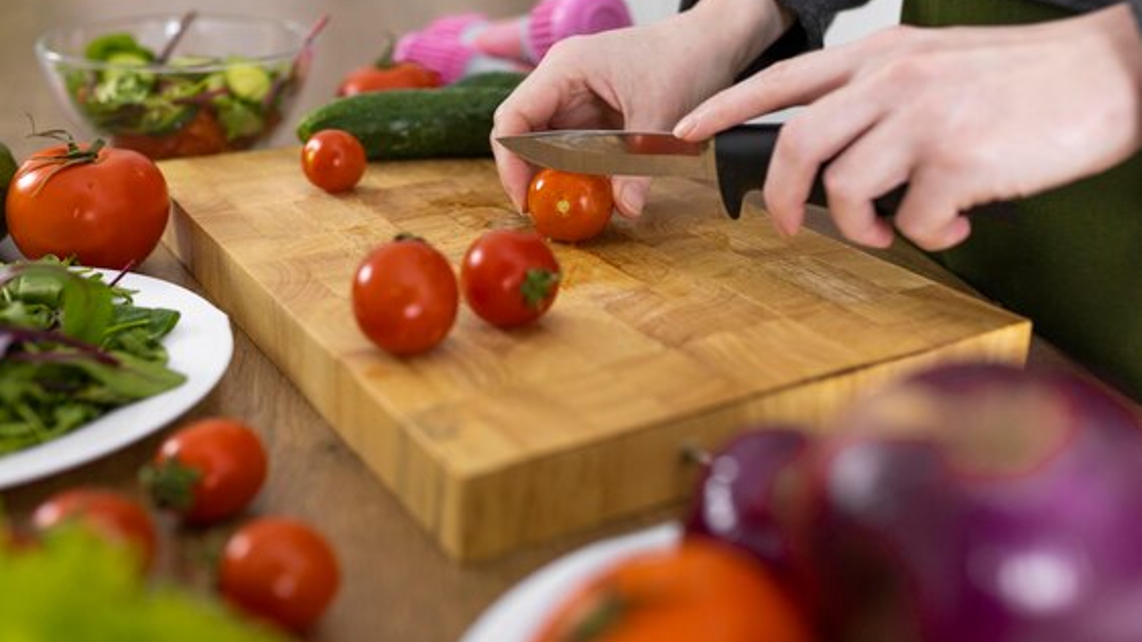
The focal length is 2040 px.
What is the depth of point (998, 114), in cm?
72.5
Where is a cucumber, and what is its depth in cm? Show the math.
Position in the image: (419, 118)
Opposite edges: (299, 133), (523, 78)
Size in the image = sqrt((523 - 299)**2 + (133 - 78)**2) = 231 px
Actual size ~ 11.1 cm
Depth = focal length * actual size / size in the image = 2040 * 11.1 / 231 = 98.0 cm
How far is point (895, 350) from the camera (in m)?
0.775
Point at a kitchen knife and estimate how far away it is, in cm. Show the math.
Position in the image: (673, 159)
Opposite edges: (498, 139), (901, 187)
Size in the image = sqrt((901 - 498)**2 + (187 - 139)**2) = 406 px
Actual size ~ 16.9 cm
Depth = focal length * actual size / size in the image = 2040 * 16.9 / 406 = 84.9 cm
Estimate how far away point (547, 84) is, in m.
0.909
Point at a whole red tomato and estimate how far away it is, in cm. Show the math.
Position in the image: (88, 206)
Opposite edges: (7, 202), (169, 208)
Size in the image = sqrt((169 - 7)**2 + (208 - 202)**2) = 162 px
Actual size ~ 6.9 cm
Depth = focal length * actual size / size in the image = 2040 * 6.9 / 162 = 86.9 cm
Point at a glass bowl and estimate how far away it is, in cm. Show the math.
Position in the image: (179, 80)
Opposite edges: (47, 76), (303, 80)
Size in the image = sqrt((303 - 47)**2 + (80 - 76)**2) = 256 px
Actual size ~ 12.9 cm
Depth = focal length * actual size / size in the image = 2040 * 12.9 / 256 = 102.8 cm
